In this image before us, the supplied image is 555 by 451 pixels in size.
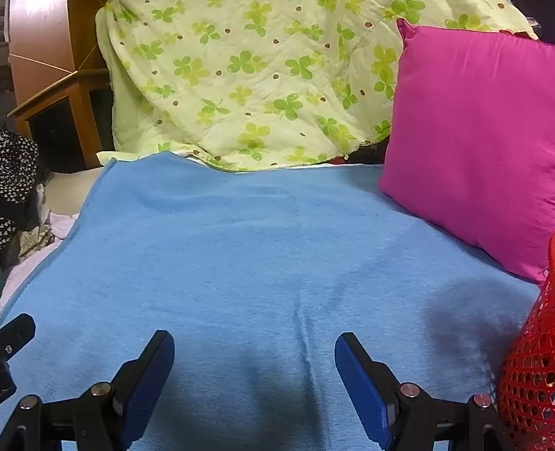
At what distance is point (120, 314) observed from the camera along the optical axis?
293 millimetres

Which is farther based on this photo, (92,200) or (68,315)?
(92,200)

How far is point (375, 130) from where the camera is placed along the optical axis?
31.01 inches

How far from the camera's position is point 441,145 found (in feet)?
1.14

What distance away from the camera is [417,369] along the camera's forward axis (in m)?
0.21

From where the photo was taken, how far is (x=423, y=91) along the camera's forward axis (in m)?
0.36

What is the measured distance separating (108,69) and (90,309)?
3.335 feet

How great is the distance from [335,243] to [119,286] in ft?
1.05

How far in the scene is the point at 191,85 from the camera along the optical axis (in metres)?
0.84

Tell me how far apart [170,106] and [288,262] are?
27.97 inches

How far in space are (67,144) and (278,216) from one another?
2.990 feet

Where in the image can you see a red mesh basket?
[553,356]

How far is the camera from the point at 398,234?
38.9cm

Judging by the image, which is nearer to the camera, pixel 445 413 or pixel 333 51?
pixel 445 413

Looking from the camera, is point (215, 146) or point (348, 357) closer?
point (348, 357)

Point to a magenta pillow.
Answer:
(487, 143)

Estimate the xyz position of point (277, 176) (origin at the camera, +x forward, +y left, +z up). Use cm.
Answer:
(64.6, -0.2, 11.6)

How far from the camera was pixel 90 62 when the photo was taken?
0.73m

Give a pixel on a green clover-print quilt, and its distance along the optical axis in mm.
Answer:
(256, 58), 837 mm

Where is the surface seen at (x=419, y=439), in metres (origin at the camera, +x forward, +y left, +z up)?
(0.048, -0.040, -0.054)
